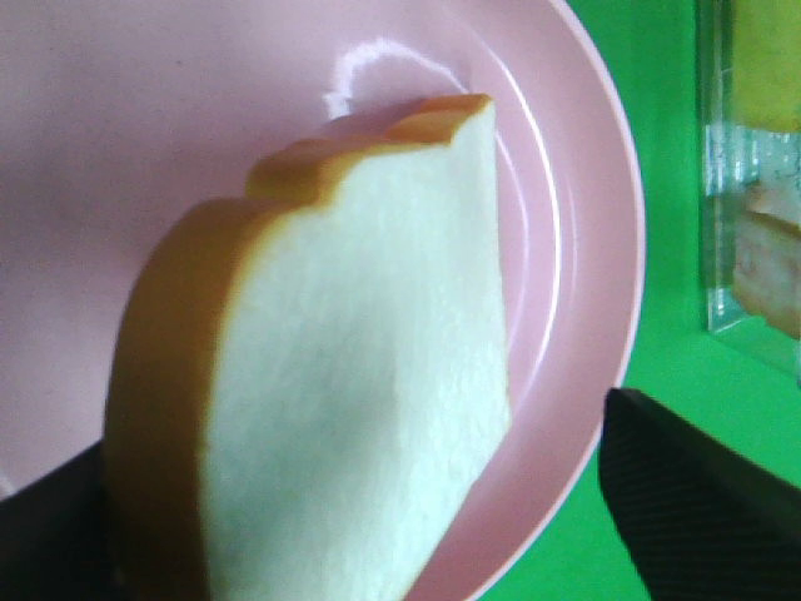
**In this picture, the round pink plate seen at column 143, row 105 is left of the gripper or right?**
left

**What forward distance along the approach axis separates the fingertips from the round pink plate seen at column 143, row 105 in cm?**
4.1

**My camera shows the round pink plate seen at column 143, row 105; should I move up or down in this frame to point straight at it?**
up

